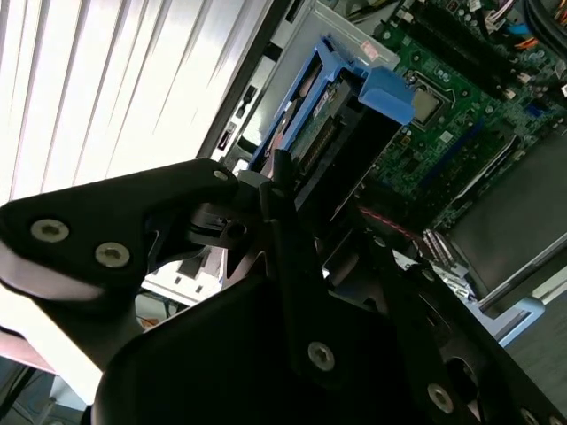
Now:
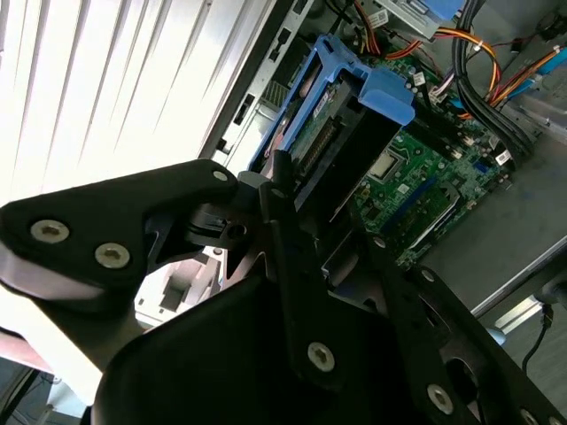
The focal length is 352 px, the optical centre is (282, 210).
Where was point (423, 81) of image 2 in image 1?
[478, 6]
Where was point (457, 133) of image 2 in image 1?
[510, 70]
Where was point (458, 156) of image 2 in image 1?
[511, 96]
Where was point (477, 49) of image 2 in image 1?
out of view
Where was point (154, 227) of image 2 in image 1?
on the gripper
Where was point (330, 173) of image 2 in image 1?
moved
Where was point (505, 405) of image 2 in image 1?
on the gripper
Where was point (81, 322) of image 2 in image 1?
on the gripper
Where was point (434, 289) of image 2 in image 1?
on the gripper
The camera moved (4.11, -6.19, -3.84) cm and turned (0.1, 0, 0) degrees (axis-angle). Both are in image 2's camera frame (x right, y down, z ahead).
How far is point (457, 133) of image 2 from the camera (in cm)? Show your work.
Same point in image 1: (510, 70)
Lens distortion: small
Corrected for the turn = (510, 70) rotated by (-0.1, 0, 0) degrees = (510, 71)
Parallax in y = 71 - 133 = -62 px
Pixels from centre = 71 - 210 = -139 px
Depth = (focal length * move down - pixels from centre * move ahead) / parallax = (352 * (-6.19) - (-139) * (-3.84)) / (-62) = (-2178.88 - 533.76) / (-62) = -2712.64 / (-62) = 43.8 cm
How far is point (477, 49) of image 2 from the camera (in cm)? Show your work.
Same point in image 1: out of view, so can't triangulate
Estimated depth ~ 39.4 cm
